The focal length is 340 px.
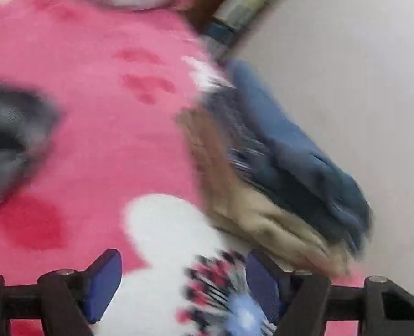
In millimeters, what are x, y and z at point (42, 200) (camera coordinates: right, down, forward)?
(-110, 21, 207)

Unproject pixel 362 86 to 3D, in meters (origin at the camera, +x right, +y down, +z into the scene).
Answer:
(0.637, -0.336, 1.258)

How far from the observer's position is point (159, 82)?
48.6 centimetres

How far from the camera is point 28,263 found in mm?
169

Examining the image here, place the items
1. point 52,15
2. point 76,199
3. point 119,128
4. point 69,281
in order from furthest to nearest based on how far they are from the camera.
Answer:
point 52,15
point 119,128
point 76,199
point 69,281

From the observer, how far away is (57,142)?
25.1 centimetres

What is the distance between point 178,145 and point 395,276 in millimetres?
983

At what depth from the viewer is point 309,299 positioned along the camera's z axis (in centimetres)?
7.8

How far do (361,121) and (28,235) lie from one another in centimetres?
128.5

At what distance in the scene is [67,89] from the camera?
0.31 m

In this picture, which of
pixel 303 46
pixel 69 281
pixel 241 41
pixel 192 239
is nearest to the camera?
pixel 69 281

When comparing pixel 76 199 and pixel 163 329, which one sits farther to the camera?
pixel 76 199

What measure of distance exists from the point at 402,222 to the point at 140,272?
3.537ft

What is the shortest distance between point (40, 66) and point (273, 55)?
153.5 centimetres

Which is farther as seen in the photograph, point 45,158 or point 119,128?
point 119,128

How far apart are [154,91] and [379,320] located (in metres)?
0.42

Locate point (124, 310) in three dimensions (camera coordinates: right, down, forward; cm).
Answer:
(-4.8, 8.4, 18.4)

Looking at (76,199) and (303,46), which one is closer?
(76,199)

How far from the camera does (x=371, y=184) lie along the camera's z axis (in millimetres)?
1136

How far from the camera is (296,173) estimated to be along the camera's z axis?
241 mm

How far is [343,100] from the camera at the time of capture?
51.66 inches

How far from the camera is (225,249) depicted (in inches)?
11.48

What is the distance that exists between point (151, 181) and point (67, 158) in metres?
0.08
